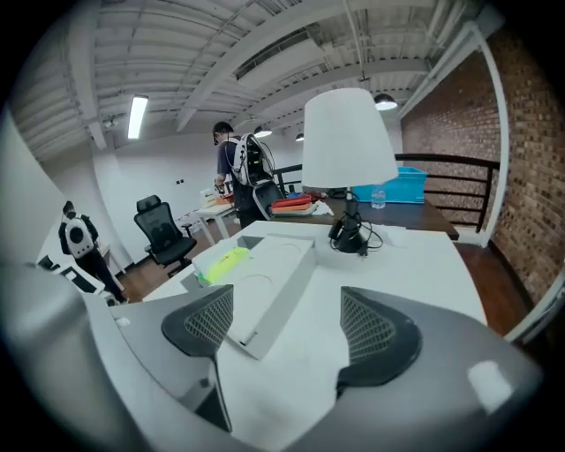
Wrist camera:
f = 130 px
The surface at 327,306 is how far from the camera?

roughly 0.218 m

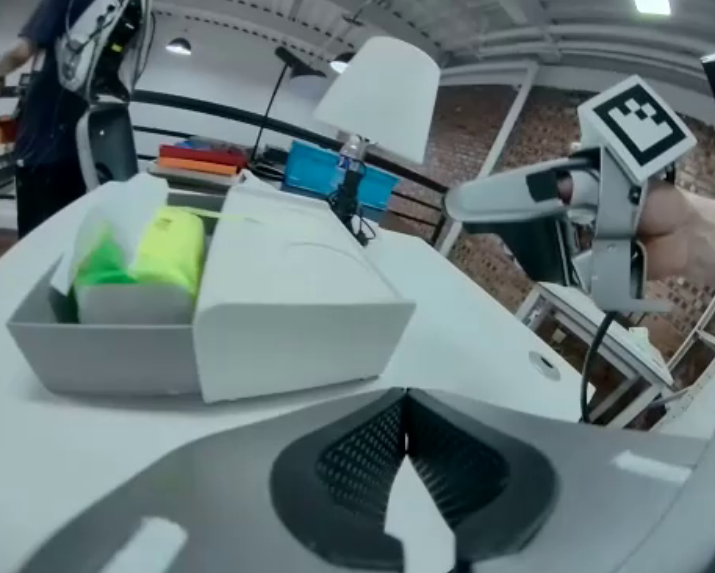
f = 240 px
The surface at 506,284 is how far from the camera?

roughly 1.831 m

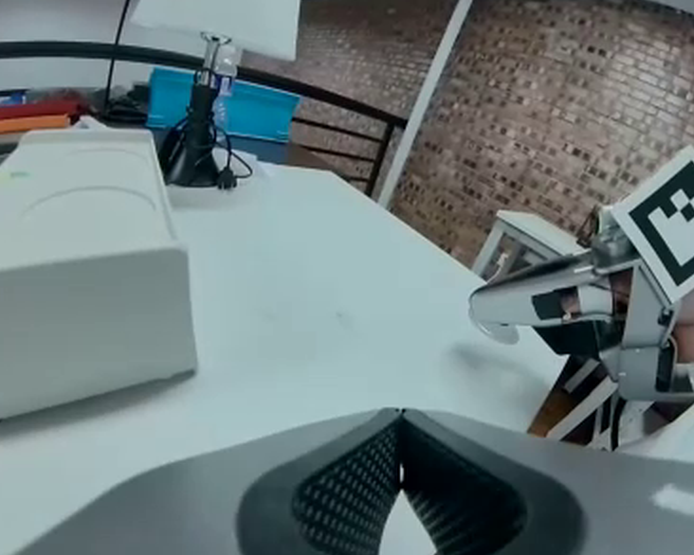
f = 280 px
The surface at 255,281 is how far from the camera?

roughly 0.251 m

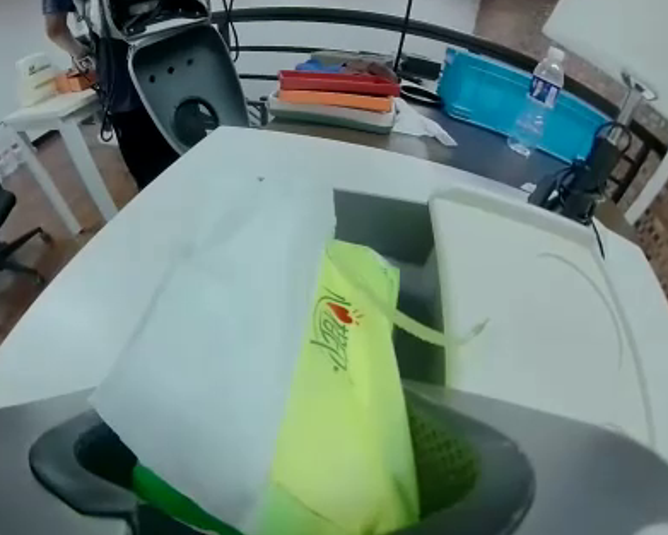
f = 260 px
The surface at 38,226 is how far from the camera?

roughly 0.977 m

